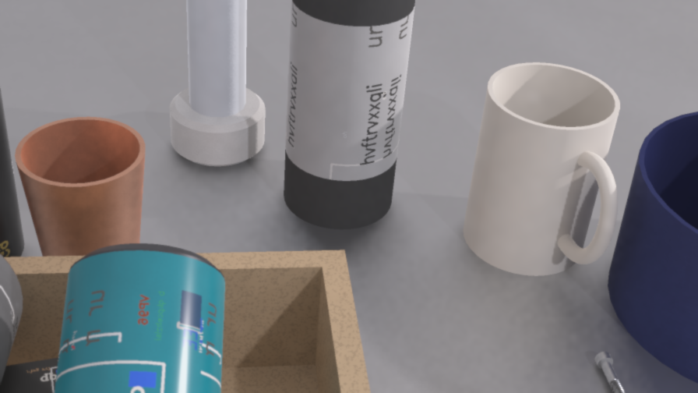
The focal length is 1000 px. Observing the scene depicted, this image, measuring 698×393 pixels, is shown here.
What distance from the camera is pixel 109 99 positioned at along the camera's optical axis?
0.787 m

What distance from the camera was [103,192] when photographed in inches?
20.75

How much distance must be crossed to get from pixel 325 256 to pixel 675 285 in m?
0.199

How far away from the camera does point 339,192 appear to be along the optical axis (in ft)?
2.150

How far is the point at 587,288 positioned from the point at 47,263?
0.334 meters

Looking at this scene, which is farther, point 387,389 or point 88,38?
point 88,38

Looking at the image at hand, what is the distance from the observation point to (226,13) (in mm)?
666

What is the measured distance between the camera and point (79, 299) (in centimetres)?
40.1

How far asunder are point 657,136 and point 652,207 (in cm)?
7.6

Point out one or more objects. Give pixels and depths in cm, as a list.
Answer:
- mug (542, 170): 60.0 cm
- cup (88, 204): 52.8 cm

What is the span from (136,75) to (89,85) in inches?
1.58

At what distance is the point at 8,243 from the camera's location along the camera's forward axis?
603 mm

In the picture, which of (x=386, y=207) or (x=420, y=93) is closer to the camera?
(x=386, y=207)

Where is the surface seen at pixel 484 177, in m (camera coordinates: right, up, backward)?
(0.085, 0.012, -0.631)

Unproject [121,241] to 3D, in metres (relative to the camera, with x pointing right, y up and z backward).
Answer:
(-0.127, -0.025, -0.558)

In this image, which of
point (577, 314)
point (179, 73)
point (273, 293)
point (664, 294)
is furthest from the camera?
point (179, 73)

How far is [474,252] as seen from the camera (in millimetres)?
662

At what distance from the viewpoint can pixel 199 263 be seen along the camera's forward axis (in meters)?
0.412
